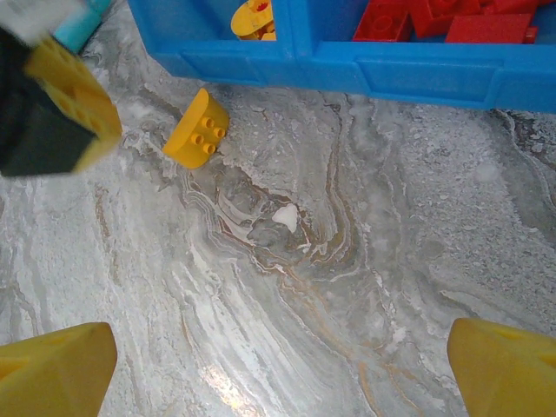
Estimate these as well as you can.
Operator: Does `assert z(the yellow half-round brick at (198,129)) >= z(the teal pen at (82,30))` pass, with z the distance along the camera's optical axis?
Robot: no
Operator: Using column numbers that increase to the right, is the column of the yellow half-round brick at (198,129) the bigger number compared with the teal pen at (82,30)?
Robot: yes
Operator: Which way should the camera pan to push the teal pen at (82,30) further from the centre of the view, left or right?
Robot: right
